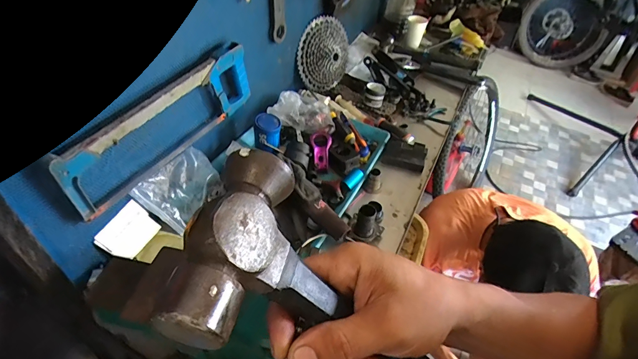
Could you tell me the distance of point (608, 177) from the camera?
6.740 ft

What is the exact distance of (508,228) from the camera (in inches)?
27.77

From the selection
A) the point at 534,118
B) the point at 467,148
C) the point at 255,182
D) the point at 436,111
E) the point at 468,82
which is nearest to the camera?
the point at 255,182

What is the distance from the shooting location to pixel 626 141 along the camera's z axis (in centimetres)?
212.1

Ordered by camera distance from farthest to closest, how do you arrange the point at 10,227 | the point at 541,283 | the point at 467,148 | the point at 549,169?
the point at 549,169 > the point at 467,148 > the point at 541,283 > the point at 10,227

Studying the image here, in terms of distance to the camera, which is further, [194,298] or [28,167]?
[28,167]

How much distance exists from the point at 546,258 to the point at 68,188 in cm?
73.5

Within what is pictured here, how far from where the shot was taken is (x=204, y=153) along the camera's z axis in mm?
674

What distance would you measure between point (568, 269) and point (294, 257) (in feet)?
1.995

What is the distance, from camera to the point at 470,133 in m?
1.871

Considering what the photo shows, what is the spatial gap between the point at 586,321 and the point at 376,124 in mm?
647

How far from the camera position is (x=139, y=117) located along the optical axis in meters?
0.496

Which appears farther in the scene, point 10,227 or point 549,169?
point 549,169

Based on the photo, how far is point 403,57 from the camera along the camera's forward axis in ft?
3.841

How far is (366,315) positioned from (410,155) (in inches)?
25.16

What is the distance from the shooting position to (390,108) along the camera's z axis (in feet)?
3.251

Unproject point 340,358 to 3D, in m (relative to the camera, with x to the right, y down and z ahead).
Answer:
(0.012, 0.101, 0.200)

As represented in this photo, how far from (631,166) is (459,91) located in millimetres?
1761

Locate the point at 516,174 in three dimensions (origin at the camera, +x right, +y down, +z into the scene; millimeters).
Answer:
(1143, -31, 2054)

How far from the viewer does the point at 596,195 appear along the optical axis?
1.982m

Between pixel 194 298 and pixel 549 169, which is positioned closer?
pixel 194 298

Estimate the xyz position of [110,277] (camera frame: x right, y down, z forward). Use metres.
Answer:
(-0.275, 0.129, 0.467)

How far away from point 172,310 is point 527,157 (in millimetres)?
2436
